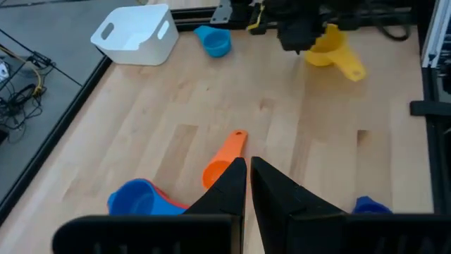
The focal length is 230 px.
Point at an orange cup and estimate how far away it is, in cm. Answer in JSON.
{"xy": [230, 151], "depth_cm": 38.3}
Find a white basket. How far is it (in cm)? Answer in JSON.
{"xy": [137, 32], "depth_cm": 65.4}
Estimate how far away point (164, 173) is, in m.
0.42
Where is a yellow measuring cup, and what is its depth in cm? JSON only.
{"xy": [329, 52], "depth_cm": 40.9}
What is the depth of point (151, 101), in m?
0.53
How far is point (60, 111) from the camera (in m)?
1.99
